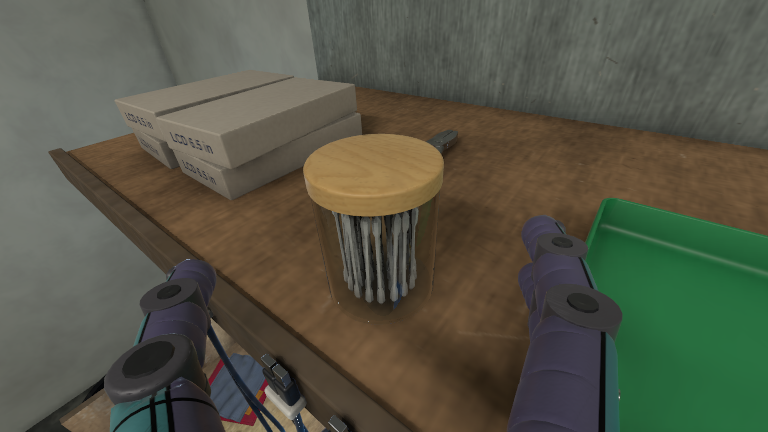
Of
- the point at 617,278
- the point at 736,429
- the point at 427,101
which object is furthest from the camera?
the point at 427,101

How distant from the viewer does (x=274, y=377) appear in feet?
0.546

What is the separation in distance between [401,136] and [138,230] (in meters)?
0.245

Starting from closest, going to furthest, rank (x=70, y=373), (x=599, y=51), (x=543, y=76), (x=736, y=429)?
(x=736, y=429) → (x=599, y=51) → (x=543, y=76) → (x=70, y=373)

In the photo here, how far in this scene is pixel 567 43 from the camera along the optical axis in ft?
1.418

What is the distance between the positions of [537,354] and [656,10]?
0.503 m

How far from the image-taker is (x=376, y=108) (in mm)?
556

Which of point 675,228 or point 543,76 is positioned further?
point 543,76

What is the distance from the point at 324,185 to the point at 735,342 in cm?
23.5

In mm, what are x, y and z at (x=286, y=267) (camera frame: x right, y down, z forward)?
(-73, 39, 240)

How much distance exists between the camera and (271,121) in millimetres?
321

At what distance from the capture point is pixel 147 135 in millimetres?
390

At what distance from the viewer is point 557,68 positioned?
0.453 meters

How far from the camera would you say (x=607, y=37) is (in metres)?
0.404

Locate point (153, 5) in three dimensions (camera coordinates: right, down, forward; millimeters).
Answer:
(-852, -778, 1178)

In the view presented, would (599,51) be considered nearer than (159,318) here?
No

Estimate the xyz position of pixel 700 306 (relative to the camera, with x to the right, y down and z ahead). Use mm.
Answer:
(191, 55, 193)

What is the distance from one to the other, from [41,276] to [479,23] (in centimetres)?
173.2

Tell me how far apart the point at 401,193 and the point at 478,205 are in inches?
6.89

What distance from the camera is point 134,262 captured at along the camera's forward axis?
58.17 inches

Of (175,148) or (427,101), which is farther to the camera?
(427,101)

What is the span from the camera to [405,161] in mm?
163

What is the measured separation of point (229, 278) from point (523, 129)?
412mm
